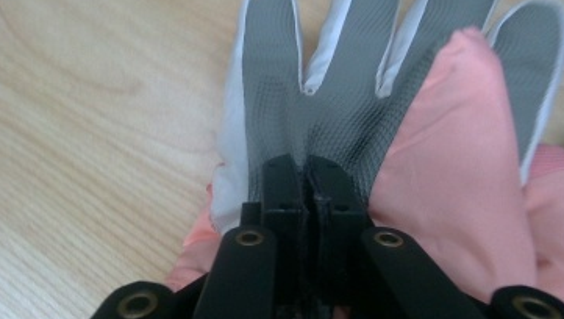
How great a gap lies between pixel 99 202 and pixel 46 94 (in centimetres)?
5.3

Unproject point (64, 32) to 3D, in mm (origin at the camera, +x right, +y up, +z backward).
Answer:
(-95, 56, -145)

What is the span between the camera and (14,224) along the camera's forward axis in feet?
0.364

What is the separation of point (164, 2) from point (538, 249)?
0.169 m

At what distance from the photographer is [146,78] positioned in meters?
0.140

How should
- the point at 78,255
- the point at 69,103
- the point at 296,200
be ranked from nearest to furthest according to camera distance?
the point at 296,200 < the point at 78,255 < the point at 69,103

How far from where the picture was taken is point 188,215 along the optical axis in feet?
0.383

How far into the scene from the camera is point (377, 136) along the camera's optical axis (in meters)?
0.114

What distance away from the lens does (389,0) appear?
0.427 feet

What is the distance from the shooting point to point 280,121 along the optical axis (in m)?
0.113

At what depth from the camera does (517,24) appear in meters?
0.119

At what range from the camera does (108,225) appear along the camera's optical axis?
0.115m

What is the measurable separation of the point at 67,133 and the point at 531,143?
0.158m

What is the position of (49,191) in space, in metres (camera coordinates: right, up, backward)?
(-0.084, -0.011, -0.117)

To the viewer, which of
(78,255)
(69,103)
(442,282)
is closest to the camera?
(442,282)

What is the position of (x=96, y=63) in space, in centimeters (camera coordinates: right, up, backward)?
(-7.9, 4.1, -14.1)

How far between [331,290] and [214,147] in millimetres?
74

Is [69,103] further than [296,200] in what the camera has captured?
Yes

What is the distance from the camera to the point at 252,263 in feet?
0.203

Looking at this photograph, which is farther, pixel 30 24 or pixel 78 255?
pixel 30 24

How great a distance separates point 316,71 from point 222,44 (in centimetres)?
5.0

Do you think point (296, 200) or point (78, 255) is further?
point (78, 255)

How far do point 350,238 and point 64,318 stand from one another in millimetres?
94
